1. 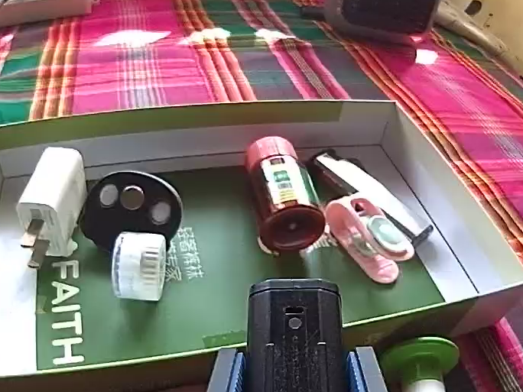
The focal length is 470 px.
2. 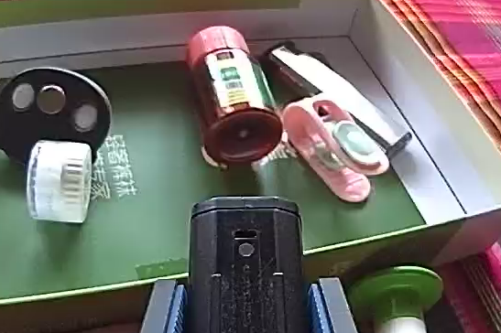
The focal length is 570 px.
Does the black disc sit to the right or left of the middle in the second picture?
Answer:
left
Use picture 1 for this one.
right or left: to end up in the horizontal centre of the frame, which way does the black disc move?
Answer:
right
